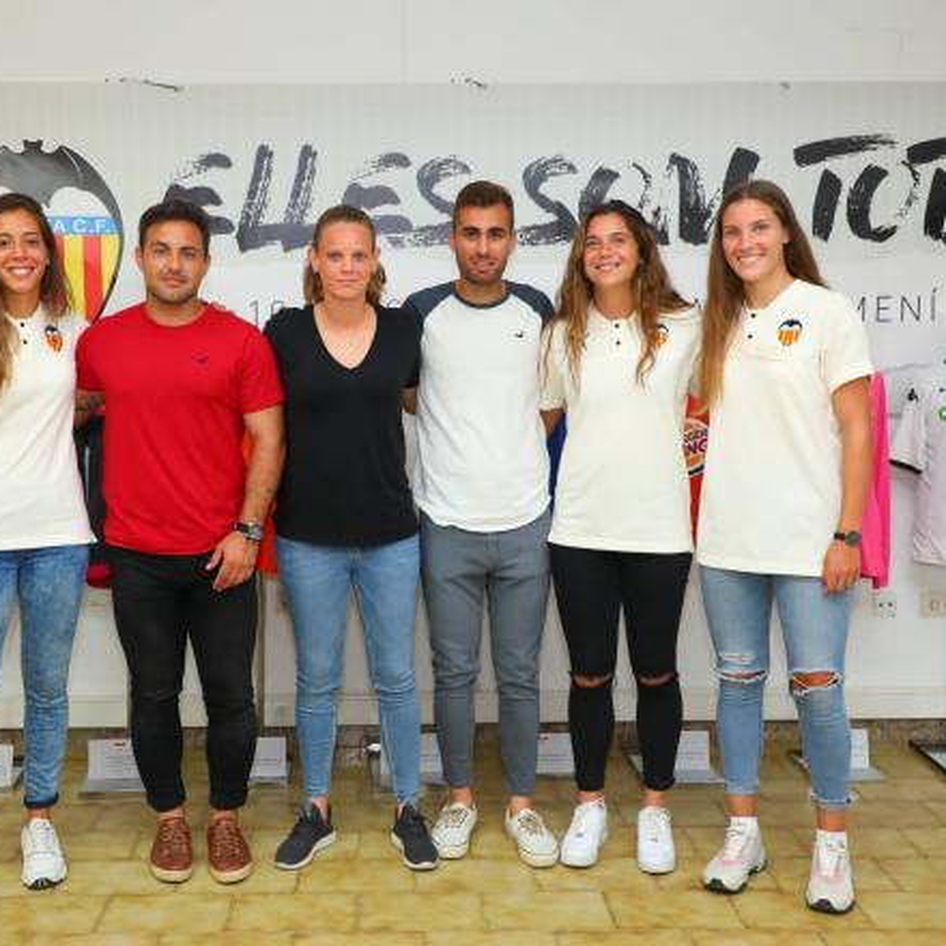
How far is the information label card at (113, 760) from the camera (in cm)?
315.0
